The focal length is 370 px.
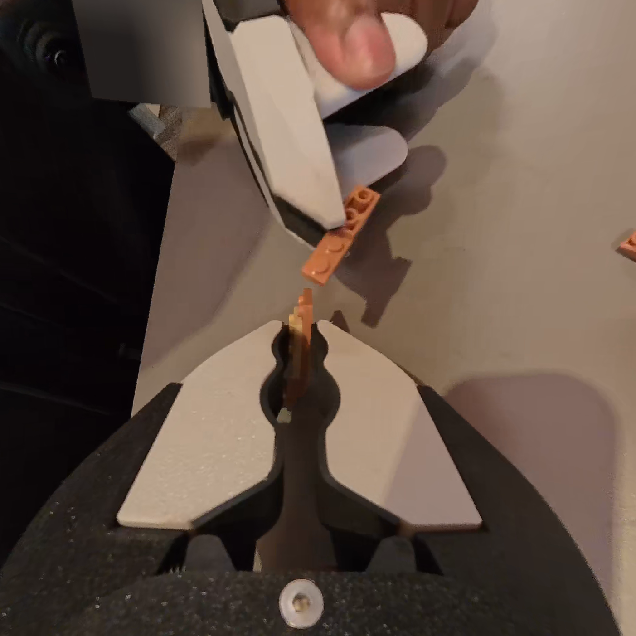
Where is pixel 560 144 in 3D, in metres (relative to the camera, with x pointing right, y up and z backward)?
(0.091, 0.064, -0.150)

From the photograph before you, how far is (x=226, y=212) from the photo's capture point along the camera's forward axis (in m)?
0.248

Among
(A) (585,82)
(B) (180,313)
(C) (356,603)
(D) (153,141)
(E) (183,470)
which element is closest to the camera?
(C) (356,603)

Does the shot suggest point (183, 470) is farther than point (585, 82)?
No

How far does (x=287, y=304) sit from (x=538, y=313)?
0.110 metres

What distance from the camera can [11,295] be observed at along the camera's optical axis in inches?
8.06

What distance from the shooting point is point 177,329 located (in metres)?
0.230

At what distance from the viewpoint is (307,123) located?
0.103 m

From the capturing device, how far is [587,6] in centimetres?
16.8

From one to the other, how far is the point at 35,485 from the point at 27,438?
28 millimetres

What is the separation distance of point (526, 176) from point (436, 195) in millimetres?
34

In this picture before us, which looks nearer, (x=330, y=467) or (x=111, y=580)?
(x=111, y=580)

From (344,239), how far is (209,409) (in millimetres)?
63

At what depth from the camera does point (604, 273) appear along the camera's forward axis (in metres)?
0.125

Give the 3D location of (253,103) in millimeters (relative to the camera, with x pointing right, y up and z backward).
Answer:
(-19, 58, -106)

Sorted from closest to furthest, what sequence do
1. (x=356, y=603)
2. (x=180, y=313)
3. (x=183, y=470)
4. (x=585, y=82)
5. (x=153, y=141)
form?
1. (x=356, y=603)
2. (x=183, y=470)
3. (x=585, y=82)
4. (x=180, y=313)
5. (x=153, y=141)

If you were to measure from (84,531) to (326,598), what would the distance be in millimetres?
42

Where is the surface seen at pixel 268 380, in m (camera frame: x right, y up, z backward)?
(-0.014, -0.017, -0.095)

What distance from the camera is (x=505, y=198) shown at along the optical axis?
0.502 ft

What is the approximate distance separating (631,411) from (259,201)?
0.205 m

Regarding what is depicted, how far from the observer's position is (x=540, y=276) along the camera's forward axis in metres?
0.135

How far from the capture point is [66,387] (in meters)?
0.217
